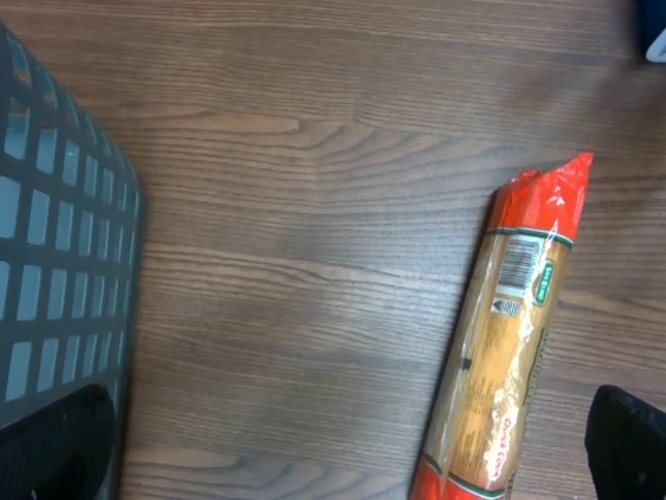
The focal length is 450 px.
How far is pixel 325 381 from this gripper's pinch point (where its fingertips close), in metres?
0.275

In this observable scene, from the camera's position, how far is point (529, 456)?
1.142ft

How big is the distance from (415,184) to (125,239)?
23.0 centimetres

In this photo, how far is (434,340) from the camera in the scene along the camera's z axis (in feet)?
1.188

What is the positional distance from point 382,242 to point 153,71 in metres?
0.253

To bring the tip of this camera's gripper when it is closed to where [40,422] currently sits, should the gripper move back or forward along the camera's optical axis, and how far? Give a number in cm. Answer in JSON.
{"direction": "back", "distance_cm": 2.1}

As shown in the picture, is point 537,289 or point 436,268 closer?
point 537,289

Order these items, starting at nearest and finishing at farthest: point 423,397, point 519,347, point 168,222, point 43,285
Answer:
point 43,285
point 519,347
point 423,397
point 168,222

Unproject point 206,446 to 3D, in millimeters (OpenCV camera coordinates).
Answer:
(-100, 155, 357)

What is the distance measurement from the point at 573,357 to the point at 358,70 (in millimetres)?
302

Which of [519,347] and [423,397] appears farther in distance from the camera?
[423,397]

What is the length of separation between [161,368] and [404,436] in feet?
0.662

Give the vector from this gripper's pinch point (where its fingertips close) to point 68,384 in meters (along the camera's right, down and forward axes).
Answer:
(-0.151, 0.042, 0.161)

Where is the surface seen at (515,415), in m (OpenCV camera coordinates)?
(0.125, 0.114, 0.305)

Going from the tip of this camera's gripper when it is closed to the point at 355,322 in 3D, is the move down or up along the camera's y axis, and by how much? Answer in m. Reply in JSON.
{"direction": "down", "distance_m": 0.025}

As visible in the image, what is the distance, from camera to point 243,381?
363 millimetres

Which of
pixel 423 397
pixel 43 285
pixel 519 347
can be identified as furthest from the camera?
pixel 423 397

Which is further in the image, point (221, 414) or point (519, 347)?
point (221, 414)

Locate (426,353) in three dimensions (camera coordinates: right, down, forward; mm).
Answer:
(76, 83, 361)

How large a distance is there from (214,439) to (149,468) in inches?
2.21

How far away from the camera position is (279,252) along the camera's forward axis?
37.6 cm

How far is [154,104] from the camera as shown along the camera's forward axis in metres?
0.397

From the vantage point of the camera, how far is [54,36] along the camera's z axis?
1.341 ft

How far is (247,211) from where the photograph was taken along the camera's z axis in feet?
1.251

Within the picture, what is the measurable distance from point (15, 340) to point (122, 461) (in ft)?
0.655

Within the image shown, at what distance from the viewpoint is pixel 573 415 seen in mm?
351

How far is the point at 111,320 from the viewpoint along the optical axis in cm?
31.2
